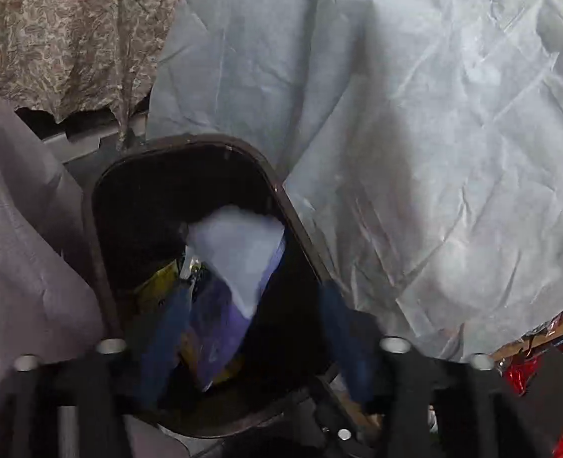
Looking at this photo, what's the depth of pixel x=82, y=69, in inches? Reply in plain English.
21.4 inches from the camera.
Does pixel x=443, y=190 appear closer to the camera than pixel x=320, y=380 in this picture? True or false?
False
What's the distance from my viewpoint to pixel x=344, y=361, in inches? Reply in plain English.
I'd estimate 3.4 inches.
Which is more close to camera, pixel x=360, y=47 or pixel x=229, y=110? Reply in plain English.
Pixel x=360, y=47, it seems.
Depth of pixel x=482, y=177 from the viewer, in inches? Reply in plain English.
About 9.0 inches from the camera.
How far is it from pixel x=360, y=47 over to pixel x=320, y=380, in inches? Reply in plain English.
Roughly 11.5 inches.
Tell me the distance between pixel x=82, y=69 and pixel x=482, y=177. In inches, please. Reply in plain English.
Around 31.1 inches.
